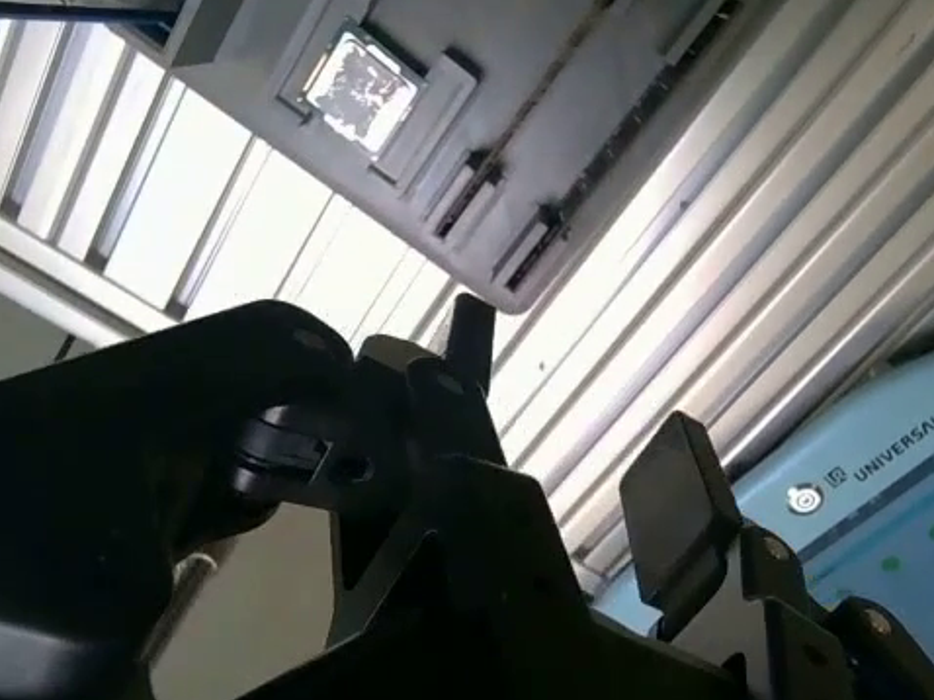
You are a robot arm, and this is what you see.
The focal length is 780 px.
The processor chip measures 36 mm across.
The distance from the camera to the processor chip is 295 mm.
